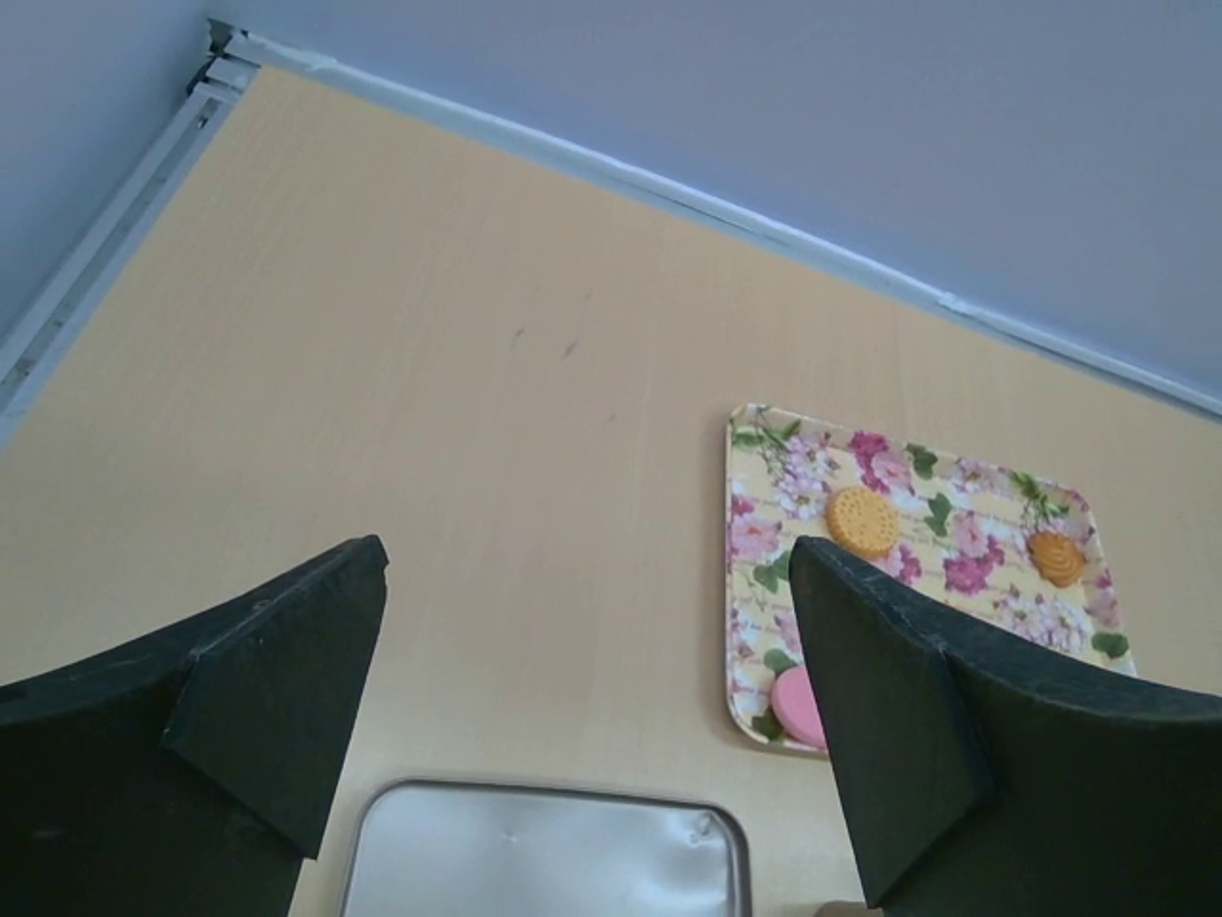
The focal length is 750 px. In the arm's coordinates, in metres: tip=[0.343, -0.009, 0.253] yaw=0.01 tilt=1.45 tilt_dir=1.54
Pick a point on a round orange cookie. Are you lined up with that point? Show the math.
Round orange cookie: at (863, 520)
Spot straight below the gripper: (443, 764)
Error right in the image ≈ 0.242 m
Error up in the image ≈ 0.156 m
Image right, in the arm's axes = (cos(yaw), sin(yaw)) = (cos(0.01), sin(0.01)) = (1.000, 0.010)
Image up, in the arm's axes = (-sin(yaw), cos(yaw)) = (-0.010, 1.000)
Move = error right * image right + error up * image up = 0.242 * (1.000, 0.010) + 0.156 * (-0.010, 1.000) = (0.240, 0.158) m
Target = tip + move = (0.343, -0.009) + (0.240, 0.158) = (0.583, 0.149) m
Length of the move = sqrt(0.240^2 + 0.158^2) = 0.287 m
Lined up (within 0.02 m)? 0.287 >= 0.02, so no
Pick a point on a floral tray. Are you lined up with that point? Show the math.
Floral tray: at (969, 514)
Spot straight below the gripper: (443, 764)
Error right in the image ≈ 0.340 m
Error up in the image ≈ 0.181 m
Image right, in the arm's axes = (cos(yaw), sin(yaw)) = (cos(0.01), sin(0.01)) = (1.000, 0.010)
Image up, in the arm's axes = (-sin(yaw), cos(yaw)) = (-0.010, 1.000)
Move = error right * image right + error up * image up = 0.340 * (1.000, 0.010) + 0.181 * (-0.010, 1.000) = (0.338, 0.184) m
Target = tip + move = (0.343, -0.009) + (0.338, 0.184) = (0.681, 0.175) m
Length of the move = sqrt(0.338^2 + 0.184^2) = 0.385 m
Lined up (within 0.02 m)? 0.385 >= 0.02, so no
